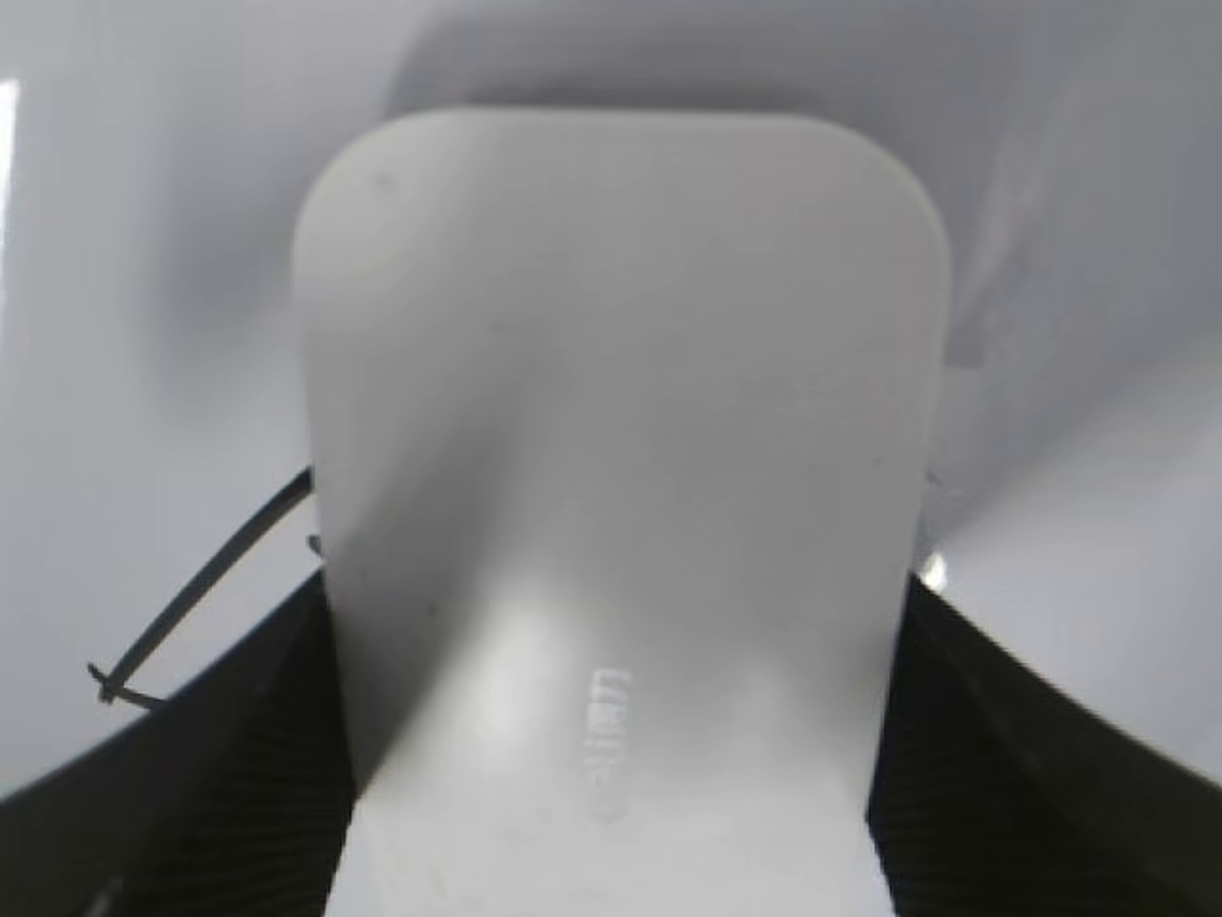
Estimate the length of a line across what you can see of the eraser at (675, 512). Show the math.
Real size ≈ 6.0 cm
Edge pixels: (319, 512), (917, 512)
Apparent size = 917 − 319 = 598 px
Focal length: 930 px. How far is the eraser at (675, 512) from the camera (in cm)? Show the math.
Depth = focal length × real size ÷ apparent size = 930 × 6.0 ÷ 598 = 9.3 cm
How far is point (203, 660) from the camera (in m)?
0.176
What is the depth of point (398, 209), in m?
0.084
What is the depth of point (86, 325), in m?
0.145
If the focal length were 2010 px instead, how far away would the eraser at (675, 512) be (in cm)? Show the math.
Depth = focal length × real size ÷ apparent size = 2010 × 6.0 ÷ 598 = 20.2 cm
